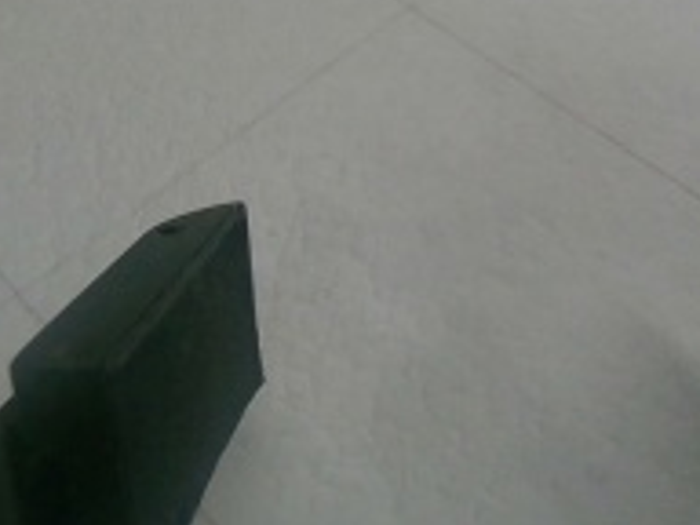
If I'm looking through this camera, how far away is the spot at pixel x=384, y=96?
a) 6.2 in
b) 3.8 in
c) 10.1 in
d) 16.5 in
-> a) 6.2 in
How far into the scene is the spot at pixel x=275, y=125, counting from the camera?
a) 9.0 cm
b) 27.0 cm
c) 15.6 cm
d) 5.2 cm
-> c) 15.6 cm
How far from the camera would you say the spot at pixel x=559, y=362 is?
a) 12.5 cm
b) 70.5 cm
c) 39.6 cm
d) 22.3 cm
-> a) 12.5 cm
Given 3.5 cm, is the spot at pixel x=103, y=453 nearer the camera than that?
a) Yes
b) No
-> b) No
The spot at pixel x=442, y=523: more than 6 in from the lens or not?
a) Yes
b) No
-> b) No
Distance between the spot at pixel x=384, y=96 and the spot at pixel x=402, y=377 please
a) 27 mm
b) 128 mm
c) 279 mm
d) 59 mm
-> d) 59 mm
